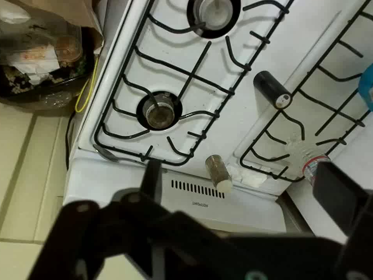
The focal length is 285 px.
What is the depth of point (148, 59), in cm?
53.2
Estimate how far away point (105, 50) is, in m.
0.55
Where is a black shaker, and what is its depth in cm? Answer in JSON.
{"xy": [269, 87], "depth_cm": 55.2}
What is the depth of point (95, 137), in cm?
59.1
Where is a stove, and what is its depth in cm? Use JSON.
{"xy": [228, 133], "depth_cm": 65.9}
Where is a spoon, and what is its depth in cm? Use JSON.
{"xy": [106, 153], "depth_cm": 61.0}
